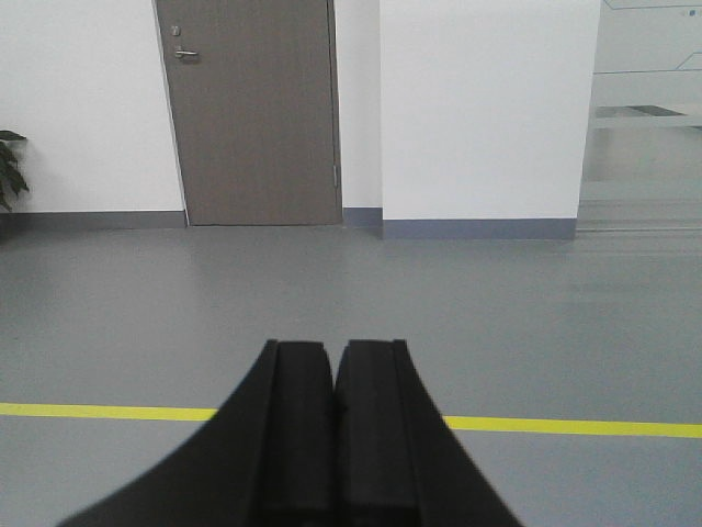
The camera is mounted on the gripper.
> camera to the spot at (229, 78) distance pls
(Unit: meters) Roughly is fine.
2.89 meters
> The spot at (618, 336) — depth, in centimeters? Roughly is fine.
185 centimeters
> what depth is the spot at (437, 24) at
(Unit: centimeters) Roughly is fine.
248 centimeters
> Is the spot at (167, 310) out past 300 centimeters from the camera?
No
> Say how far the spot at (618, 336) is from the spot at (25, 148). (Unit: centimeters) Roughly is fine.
314 centimeters
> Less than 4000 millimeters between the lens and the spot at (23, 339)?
Yes
